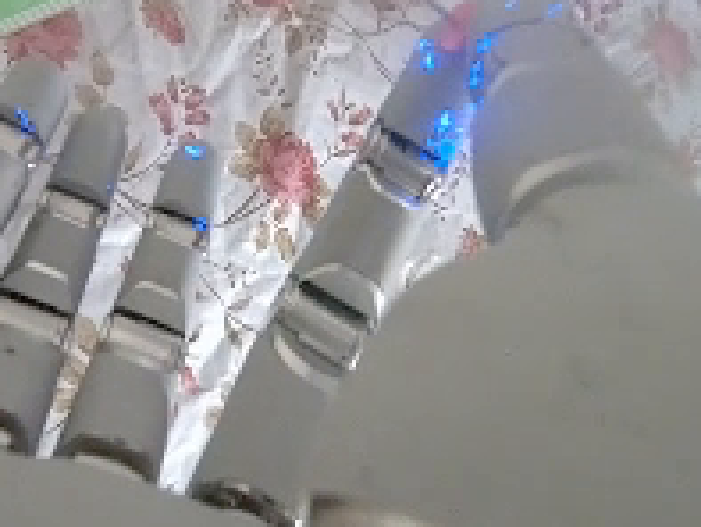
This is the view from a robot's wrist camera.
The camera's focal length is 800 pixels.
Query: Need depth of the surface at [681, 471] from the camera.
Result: roughly 5.4 centimetres
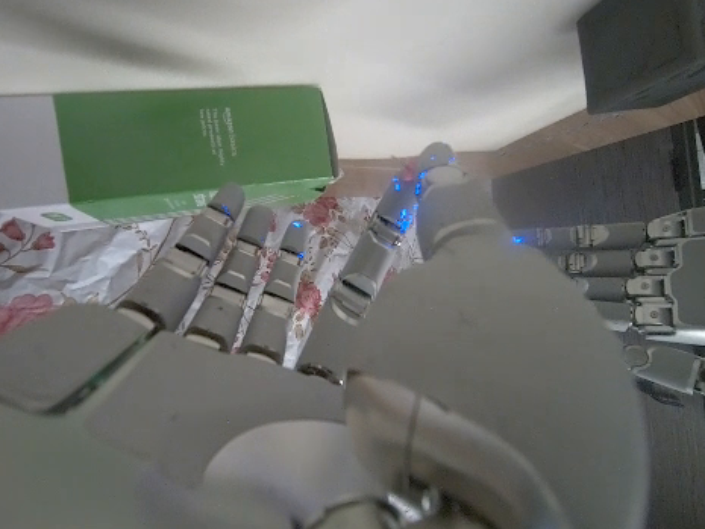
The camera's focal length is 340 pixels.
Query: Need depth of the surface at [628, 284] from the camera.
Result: roughly 26.9 centimetres
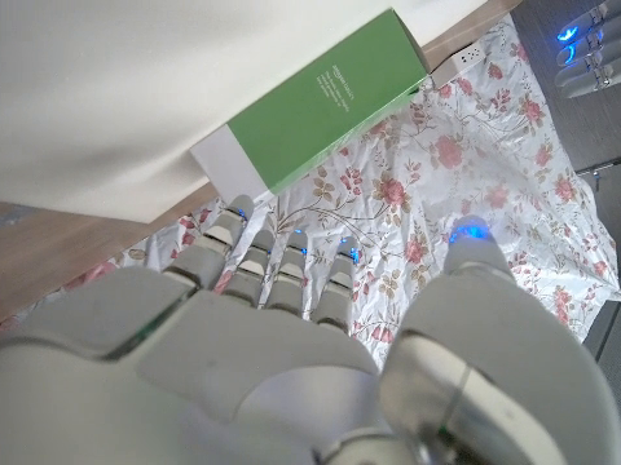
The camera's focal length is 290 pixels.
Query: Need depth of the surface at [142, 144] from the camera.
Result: roughly 19.8 centimetres
